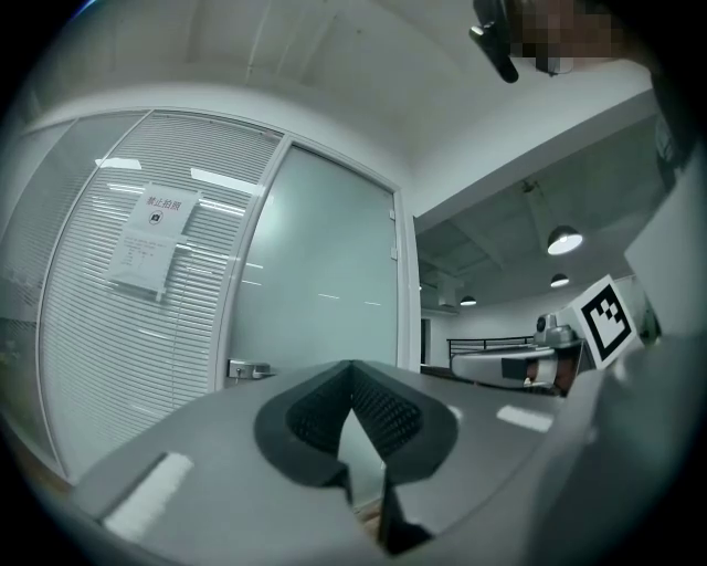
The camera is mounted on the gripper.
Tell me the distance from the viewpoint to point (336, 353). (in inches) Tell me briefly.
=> Somewhere near 29 inches.
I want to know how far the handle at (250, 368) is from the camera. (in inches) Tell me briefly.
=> Somewhere near 21 inches.
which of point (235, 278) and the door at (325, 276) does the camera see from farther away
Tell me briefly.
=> It would be the door at (325, 276).
